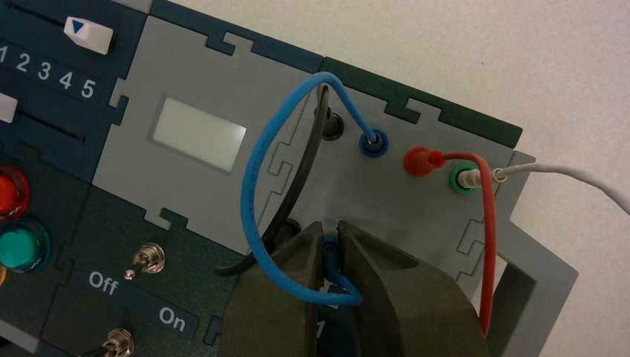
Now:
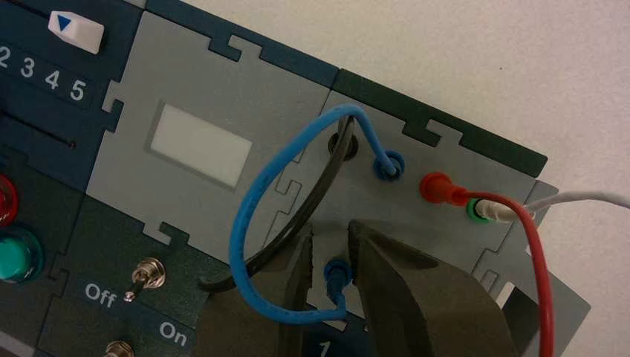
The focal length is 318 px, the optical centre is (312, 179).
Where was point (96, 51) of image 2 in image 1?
[105, 52]
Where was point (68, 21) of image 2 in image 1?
[82, 25]
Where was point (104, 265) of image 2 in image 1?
[107, 252]
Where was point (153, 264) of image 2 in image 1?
[153, 248]
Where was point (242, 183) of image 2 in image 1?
[237, 166]
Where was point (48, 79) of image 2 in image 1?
[62, 80]
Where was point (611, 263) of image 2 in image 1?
[607, 248]
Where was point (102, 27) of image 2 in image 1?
[111, 30]
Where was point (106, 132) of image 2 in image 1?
[112, 126]
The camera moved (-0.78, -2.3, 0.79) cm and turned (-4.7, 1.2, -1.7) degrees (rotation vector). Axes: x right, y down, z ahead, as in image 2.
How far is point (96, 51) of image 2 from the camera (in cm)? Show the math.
In image 1: (105, 52)
Lens distortion: small
Corrected for the turn = (105, 52) rotated by (4.7, -1.2, 1.7) degrees = (92, 12)
Parallax in y = 12 − 51 = -39 px
Pixels from centre = 12 − 179 = -167 px
Depth = (focal length × move down − pixels from centre × move ahead) ÷ parallax = (318 × (-2.3) − (-167) × 0.79) ÷ (-39) = (-731.4 − (-131.93)) ÷ (-39) = -599.47 ÷ (-39) = 15.4 cm
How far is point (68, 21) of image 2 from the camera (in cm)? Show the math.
In image 1: (82, 25)
Lens distortion: small
Corrected for the turn = (82, 25) rotated by (4.7, -1.2, 1.7) degrees = (66, -19)
Parallax in y = -19 − 21 = -40 px
Pixels from centre = -19 − 179 = -198 px
Depth = (focal length × move down − pixels from centre × move ahead) ÷ parallax = (318 × (-2.3) − (-198) × 0.79) ÷ (-40) = (-731.4 − (-156.42)) ÷ (-40) = -574.98 ÷ (-40) = 14.4 cm
